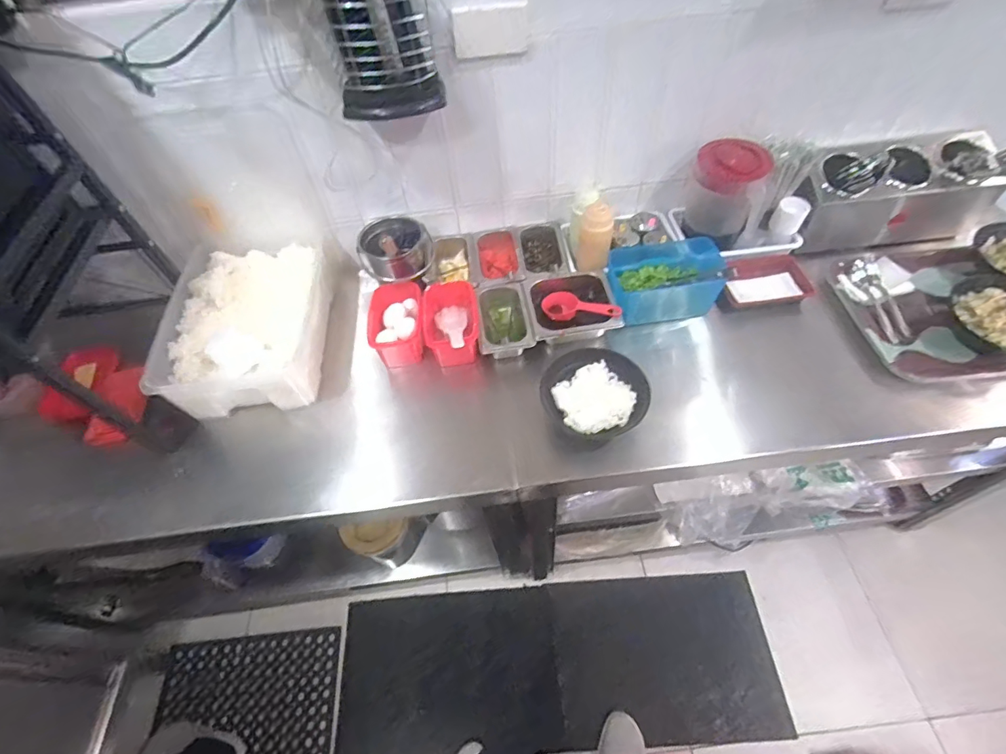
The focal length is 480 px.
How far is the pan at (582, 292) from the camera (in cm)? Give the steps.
Opposite edges: (535, 336), (623, 316)
Actual size ≈ 18.2 cm
Size in pixels = √((623 − 535)² + (336 − 316)²) = 90 px
Depth = focal length × actual size / size in pixels = 480 × 18.2 / 90 = 97.1 cm
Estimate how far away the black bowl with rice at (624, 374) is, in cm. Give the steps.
Opposite edges: (540, 397), (651, 397)
Actual size ≈ 19.4 cm
Size in pixels = 651 − 540 = 111 px
Depth = focal length × actual size / size in pixels = 480 × 19.4 / 111 = 83.9 cm
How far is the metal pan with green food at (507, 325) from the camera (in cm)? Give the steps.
Opposite edges: (508, 283), (508, 358)
Actual size ≈ 15.2 cm
Size in pixels = 358 − 283 = 75 px
Depth = focal length × actual size / size in pixels = 480 × 15.2 / 75 = 97.3 cm
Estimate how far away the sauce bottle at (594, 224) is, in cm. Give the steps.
Opposite edges: (594, 187), (587, 273)
Actual size ≈ 17.4 cm
Size in pixels = √((594 − 587)² + (273 − 187)²) = 86 px
Depth = focal length × actual size / size in pixels = 480 × 17.4 / 86 = 97.1 cm
